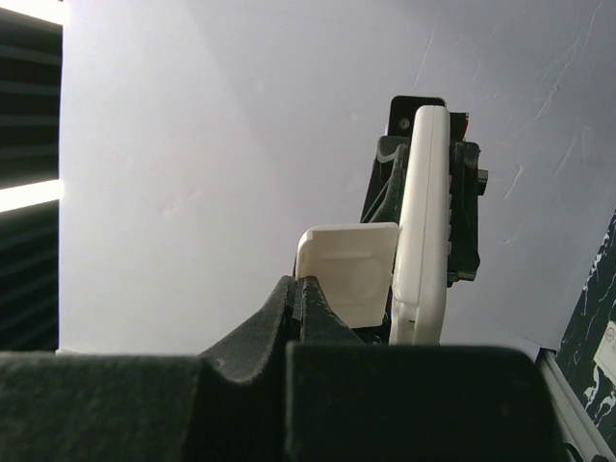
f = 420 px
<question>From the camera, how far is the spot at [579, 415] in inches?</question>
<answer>22.5 inches.</answer>
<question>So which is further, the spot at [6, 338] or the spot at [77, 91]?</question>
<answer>The spot at [6, 338].</answer>
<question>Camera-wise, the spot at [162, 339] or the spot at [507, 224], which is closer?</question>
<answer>The spot at [507, 224].</answer>
